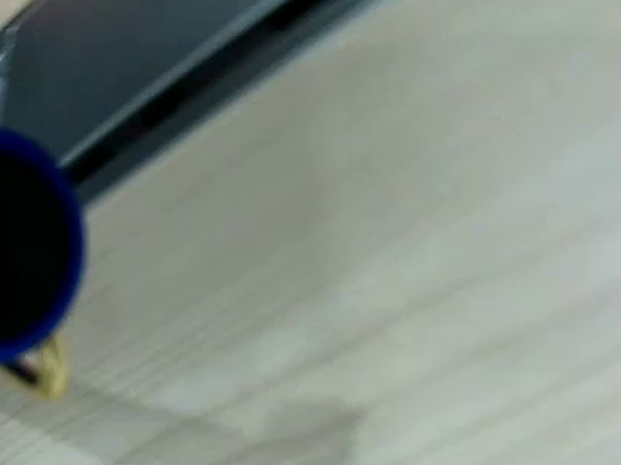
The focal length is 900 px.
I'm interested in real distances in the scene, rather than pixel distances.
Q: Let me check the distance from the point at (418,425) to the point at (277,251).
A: 41mm
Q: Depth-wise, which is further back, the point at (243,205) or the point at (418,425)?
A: the point at (243,205)
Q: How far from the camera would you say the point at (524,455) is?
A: 103mm
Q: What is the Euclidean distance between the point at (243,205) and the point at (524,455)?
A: 69mm
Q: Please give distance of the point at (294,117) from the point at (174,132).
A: 31mm
